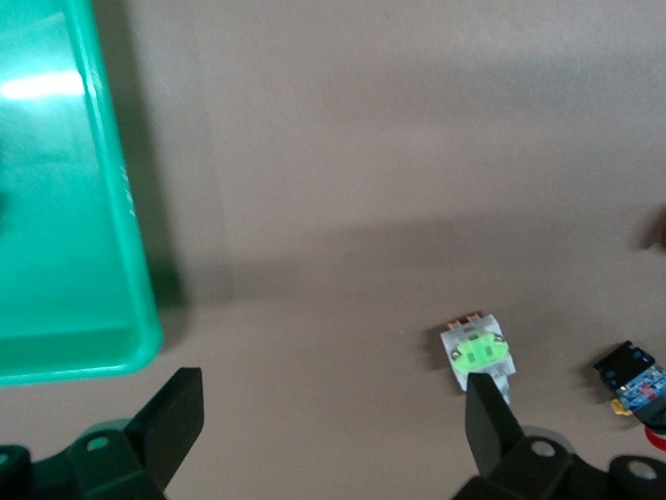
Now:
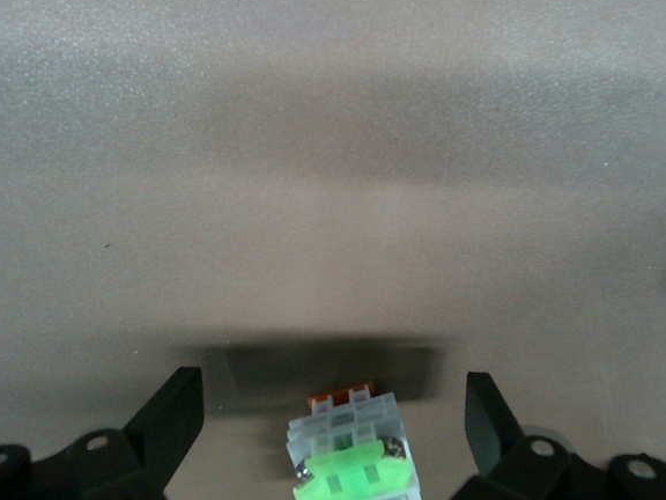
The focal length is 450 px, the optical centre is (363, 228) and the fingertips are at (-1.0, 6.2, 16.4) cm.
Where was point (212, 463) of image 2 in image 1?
[398, 363]
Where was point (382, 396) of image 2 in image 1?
[485, 317]
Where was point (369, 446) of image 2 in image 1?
[486, 337]
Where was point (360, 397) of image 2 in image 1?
[474, 318]
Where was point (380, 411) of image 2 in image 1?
[487, 323]
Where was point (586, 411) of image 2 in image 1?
[590, 310]
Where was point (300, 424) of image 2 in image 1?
[446, 333]
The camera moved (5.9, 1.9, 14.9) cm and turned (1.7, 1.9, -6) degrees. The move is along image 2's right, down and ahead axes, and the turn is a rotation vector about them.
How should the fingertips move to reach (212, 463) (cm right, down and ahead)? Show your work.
Same point in image 1: (398, 363)
Lens distortion: small
Corrected for the turn = (398, 363) rotated by (-1.7, -1.9, 6) degrees = (368, 380)
Parallax in x = 368 − 212 = 156 px
Pixels from centre = 368 − 363 = 5 px
Depth = (focal length × move right − pixels from centre × move ahead) / parallax = (450 × 5.9 − 5 × 14.9) / 156 = (2655 − 74.5) / 156 = 2580.5 / 156 = 16.5 cm
Right of the camera = (x − centre x) × depth / focal length = (212 − 363) × 16.5 / 450 = -5.5 cm
Down from the camera = (y − centre y) × depth / focal length = (463 − 228) × 16.5 / 450 = 8.6 cm
Offset = (right, down, depth) − fingertips = (-5.5, 8.6, 16.5) − (-1.0, 6.2, 16.4) = (-4.5, 2.4, 0.1) cm
Is that point where the fingertips would close? no
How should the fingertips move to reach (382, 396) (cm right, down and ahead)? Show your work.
Same point in image 1: (485, 317)
Lens distortion: small
Corrected for the turn = (485, 317) rotated by (-1.7, -1.9, 6) degrees = (459, 342)
Parallax in x = 459 − 382 = 77 px
Pixels from centre = 459 − 363 = 96 px
Depth = (focal length × move right − pixels from centre × move ahead) / parallax = (450 × 5.9 − 96 × 14.9) / 77 = (2655 − 1430.4) / 77 = 1224.6 / 77 = 15.9 cm
Right of the camera = (x − centre x) × depth / focal length = (382 − 363) × 15.9 / 450 = 0.7 cm
Down from the camera = (y − centre y) × depth / focal length = (396 − 228) × 15.9 / 450 = 5.9 cm
Offset = (right, down, depth) − fingertips = (0.7, 5.9, 15.9) − (-1.0, 6.2, 16.4) = (1.7, -0.3, -0.5) cm
Is that point where the fingertips would close? yes
